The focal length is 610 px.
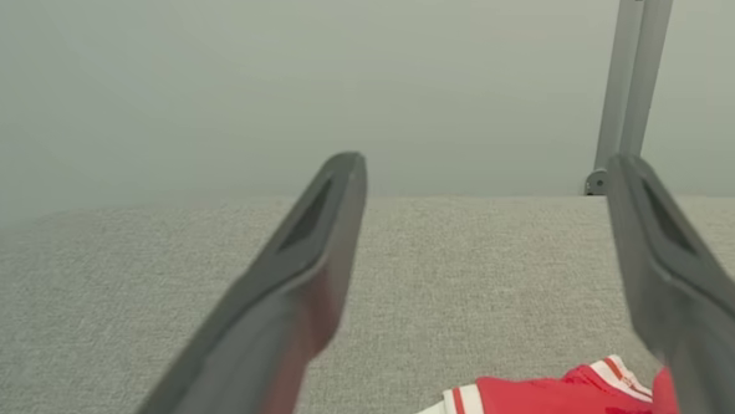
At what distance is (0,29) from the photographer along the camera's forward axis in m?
0.723

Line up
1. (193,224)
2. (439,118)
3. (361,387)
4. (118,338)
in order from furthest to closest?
(439,118), (193,224), (118,338), (361,387)

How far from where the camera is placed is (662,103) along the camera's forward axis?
2.363 ft

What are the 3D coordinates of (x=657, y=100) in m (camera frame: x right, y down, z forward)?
(0.371, -0.135, 0.719)

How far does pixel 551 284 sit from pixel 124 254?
277mm

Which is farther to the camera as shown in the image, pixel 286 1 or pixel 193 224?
pixel 286 1

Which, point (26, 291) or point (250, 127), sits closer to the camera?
point (26, 291)

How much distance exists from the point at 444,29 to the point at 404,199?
0.293 metres

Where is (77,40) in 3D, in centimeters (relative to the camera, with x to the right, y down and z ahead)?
(-32.6, -19.1, 72.4)

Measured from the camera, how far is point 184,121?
0.768 m

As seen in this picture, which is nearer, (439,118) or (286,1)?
(286,1)

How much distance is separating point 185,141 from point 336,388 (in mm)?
542

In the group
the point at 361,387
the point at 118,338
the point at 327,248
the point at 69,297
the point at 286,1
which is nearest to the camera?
the point at 327,248

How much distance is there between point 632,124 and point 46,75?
71.3cm

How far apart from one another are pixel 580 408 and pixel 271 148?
22.63 inches

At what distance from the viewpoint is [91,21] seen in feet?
2.333

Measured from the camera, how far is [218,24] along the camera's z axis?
2.300 feet

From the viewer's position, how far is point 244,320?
3.06 inches

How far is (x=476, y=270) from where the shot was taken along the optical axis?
384 millimetres

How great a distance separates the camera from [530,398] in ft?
0.926

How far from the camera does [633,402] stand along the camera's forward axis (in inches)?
10.81

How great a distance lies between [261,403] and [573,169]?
2.464 feet

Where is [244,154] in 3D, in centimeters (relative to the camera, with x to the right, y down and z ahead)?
(-15.0, -6.7, 78.6)
